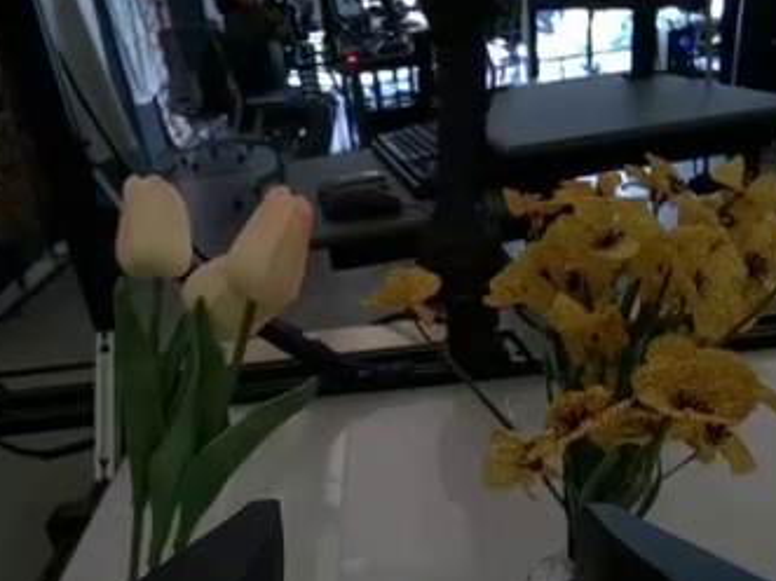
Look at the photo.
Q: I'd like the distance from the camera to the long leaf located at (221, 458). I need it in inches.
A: 12.5 inches
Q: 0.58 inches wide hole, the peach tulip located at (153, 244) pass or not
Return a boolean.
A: False
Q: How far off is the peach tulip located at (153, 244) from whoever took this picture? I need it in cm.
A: 32.1 centimetres
